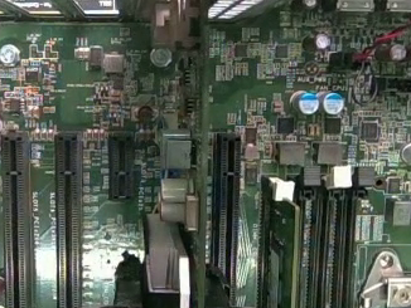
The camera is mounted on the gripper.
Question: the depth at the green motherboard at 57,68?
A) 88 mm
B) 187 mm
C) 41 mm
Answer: B) 187 mm

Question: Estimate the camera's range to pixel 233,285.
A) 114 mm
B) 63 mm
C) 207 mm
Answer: C) 207 mm

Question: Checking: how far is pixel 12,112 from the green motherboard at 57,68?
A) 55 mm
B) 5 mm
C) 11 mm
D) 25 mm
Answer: D) 25 mm

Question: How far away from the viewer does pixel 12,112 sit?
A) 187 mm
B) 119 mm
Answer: A) 187 mm

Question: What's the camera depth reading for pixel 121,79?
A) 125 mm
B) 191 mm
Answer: B) 191 mm

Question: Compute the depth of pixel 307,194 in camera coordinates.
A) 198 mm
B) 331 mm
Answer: A) 198 mm

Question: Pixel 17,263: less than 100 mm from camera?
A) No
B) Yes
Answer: A) No

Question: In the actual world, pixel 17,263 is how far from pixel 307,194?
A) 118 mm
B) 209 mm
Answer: A) 118 mm

